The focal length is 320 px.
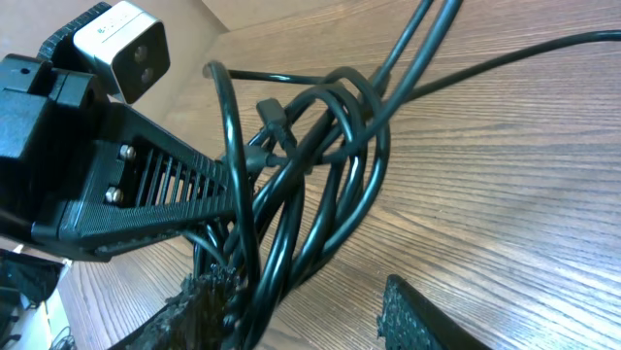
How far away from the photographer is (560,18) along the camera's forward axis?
1.100ft

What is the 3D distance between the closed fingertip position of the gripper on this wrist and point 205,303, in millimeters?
32

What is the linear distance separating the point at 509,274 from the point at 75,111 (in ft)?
1.016

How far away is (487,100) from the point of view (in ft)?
1.112

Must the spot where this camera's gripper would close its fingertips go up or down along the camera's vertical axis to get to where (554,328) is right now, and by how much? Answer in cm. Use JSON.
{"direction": "down", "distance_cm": 7.7}

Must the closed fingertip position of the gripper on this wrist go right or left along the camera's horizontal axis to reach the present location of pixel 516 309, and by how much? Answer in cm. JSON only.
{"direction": "right", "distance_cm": 16.2}

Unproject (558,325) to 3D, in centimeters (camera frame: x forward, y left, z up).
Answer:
(22.5, -18.1, -10.9)

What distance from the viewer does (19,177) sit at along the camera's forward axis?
0.113 m

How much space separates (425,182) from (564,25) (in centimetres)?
22.0

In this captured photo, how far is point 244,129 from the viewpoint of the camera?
1.975 feet

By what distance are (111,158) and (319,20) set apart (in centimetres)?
58.9

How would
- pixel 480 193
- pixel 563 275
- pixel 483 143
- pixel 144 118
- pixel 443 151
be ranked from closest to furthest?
pixel 144 118, pixel 563 275, pixel 480 193, pixel 483 143, pixel 443 151

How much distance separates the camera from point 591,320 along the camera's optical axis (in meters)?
0.217

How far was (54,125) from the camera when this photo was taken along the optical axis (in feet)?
0.400

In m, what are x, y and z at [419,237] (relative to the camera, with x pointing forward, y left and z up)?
(0.312, -0.111, -0.064)

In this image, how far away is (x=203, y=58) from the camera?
93.3 cm

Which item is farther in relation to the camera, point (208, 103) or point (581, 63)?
point (208, 103)

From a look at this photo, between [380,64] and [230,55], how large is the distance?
0.494 meters

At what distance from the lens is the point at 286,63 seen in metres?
0.627

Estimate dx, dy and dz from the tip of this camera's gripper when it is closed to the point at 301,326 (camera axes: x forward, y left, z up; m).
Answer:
(0.247, 0.007, -0.131)

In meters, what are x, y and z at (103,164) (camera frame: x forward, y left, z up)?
(0.137, 0.090, 0.004)

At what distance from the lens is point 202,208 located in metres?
0.148

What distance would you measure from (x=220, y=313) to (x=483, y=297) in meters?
0.250

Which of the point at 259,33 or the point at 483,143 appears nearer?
the point at 483,143

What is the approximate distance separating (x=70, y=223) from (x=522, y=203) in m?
0.320

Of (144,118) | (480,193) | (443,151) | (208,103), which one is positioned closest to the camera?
(144,118)

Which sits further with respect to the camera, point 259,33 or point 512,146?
point 259,33
